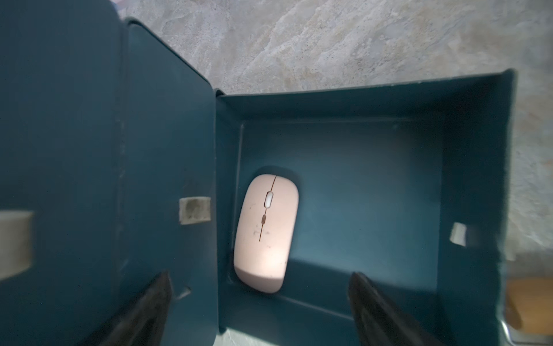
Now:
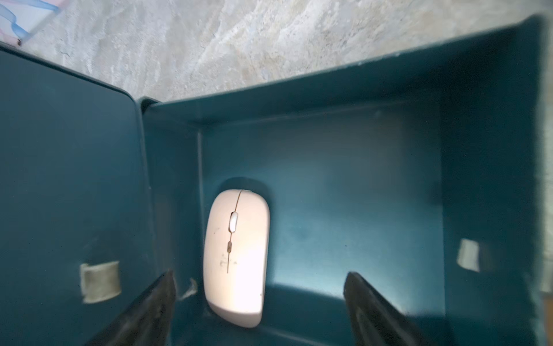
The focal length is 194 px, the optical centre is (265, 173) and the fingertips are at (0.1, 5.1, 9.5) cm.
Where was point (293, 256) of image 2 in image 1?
[314, 236]
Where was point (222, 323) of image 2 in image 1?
[243, 289]
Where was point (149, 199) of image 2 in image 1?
[214, 166]
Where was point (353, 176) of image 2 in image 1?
[370, 174]
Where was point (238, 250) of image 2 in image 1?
[271, 222]
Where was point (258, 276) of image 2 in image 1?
[283, 248]
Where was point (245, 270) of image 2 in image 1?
[275, 240]
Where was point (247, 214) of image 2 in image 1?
[280, 195]
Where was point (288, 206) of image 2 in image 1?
[312, 193]
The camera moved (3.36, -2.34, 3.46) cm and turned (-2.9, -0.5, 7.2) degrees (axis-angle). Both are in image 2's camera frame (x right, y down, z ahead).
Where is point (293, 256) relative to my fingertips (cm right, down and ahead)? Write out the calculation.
Match in image 1: (314, 236)
Lens distortion: small
With the camera's turn undone = (314, 236) rotated by (2.9, 0.5, -7.2) degrees = (322, 219)
Disparity in y = 219 - 256 = -37 px
Pixels from centre = 219 - 173 = 46 px
Depth = (focal length × move down - pixels from centre × move ahead) / disparity = (194 × (-2.34) - 46 × 3.46) / (-37) = (-453.96 - 159.16) / (-37) = -613.12 / (-37) = 16.6 cm
Right of the camera ≈ 2.5 cm
Down from the camera ≈ 6.7 cm
Offset = (right, down, depth) - fingertips = (2.5, 6.7, 16.6) - (0.1, 5.1, 9.5) = (2.4, 1.6, 7.1) cm
Would the fingertips close on that exact spot? no
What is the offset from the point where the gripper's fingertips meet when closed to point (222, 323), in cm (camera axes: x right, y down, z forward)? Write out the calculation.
Match in image 1: (243, 289)
Lens distortion: small
With the camera's turn undone = (243, 289) rotated by (2.9, 0.5, -7.2) degrees = (259, 278)
Disparity in y = 278 - 323 = -45 px
Pixels from centre = 278 - 173 = 105 px
Depth = (focal length × move down - pixels from centre × move ahead) / disparity = (194 × (-2.34) - 105 × 3.46) / (-45) = (-453.96 - 363.3) / (-45) = -817.26 / (-45) = 18.2 cm
Right of the camera ≈ -4.0 cm
Down from the camera ≈ 13.2 cm
Offset = (right, down, depth) - fingertips = (-4.0, 13.2, 18.2) - (0.1, 5.1, 9.5) = (-4.1, 8.1, 8.7) cm
Would the fingertips close on that exact spot? no
